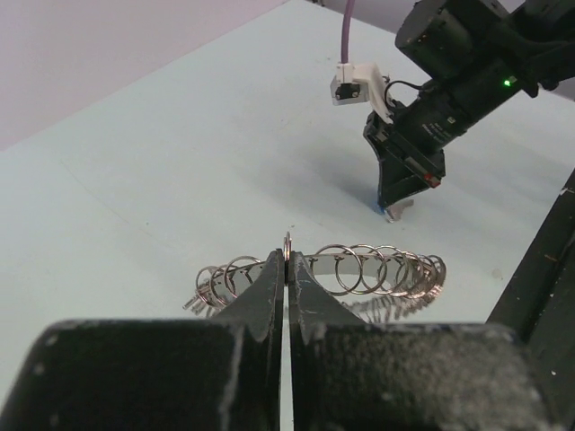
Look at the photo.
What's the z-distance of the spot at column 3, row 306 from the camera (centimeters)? Roughly 40.3 cm.
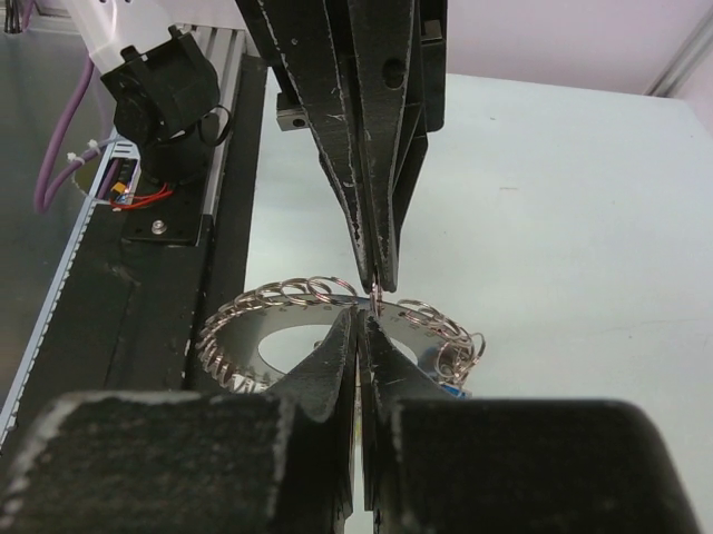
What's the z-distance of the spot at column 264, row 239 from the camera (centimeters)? Roughly 45.2 cm.
